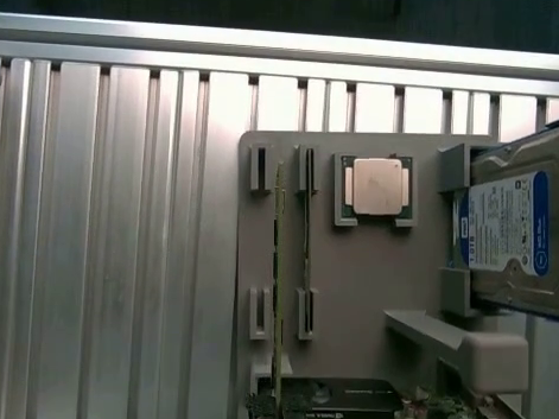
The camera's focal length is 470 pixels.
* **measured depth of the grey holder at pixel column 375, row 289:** 14.6in
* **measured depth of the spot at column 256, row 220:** 14.5in
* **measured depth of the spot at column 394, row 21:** 51.4in
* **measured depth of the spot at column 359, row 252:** 14.6in
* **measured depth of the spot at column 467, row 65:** 15.8in
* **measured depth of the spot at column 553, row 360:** 15.3in
